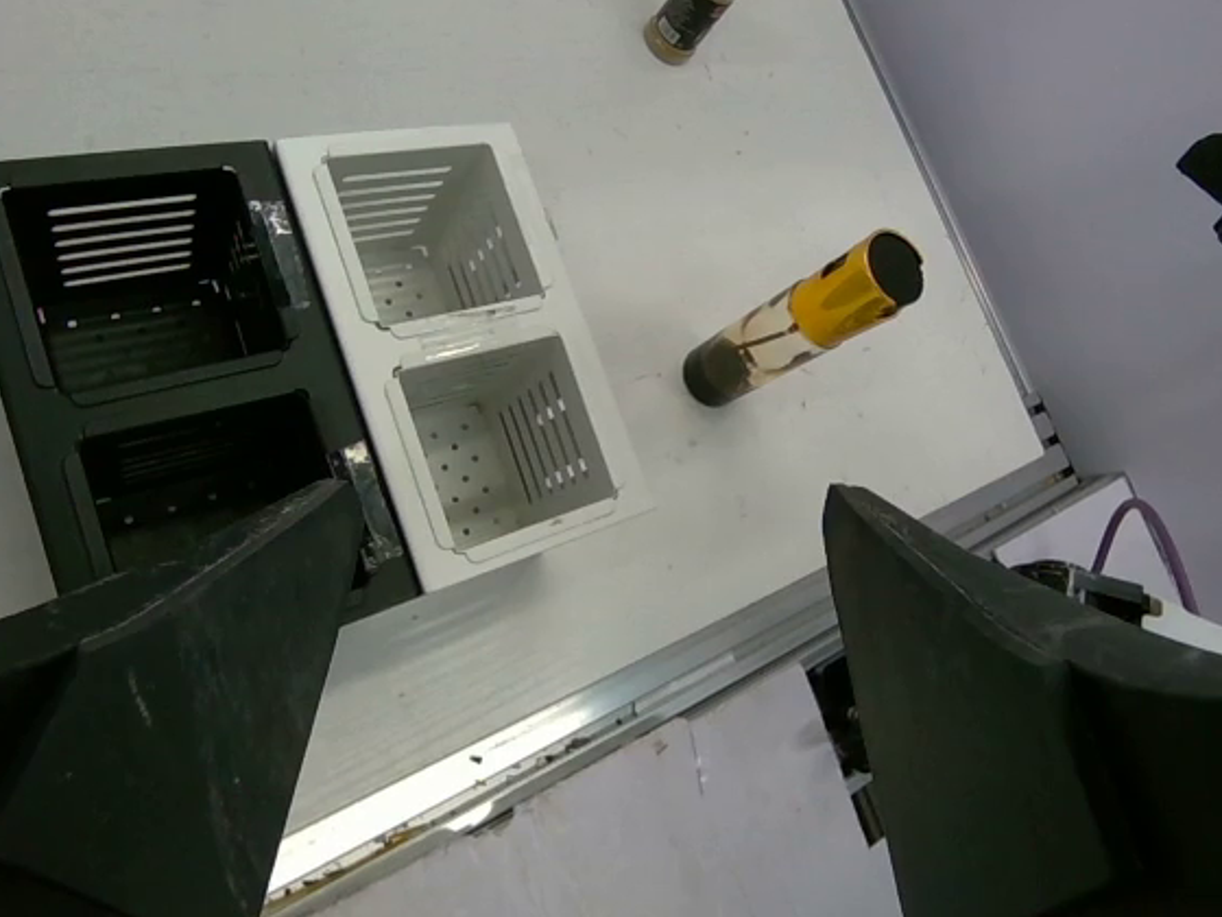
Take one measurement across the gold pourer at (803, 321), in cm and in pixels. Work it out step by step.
Actual size ≈ 4.0 cm
Opposite edges: (783, 290), (823, 353)
Size in pixels = sqrt((823 - 783)^2 + (353 - 290)^2) = 75 px
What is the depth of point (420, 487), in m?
0.323
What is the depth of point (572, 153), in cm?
56.8
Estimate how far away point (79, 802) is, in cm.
7.5
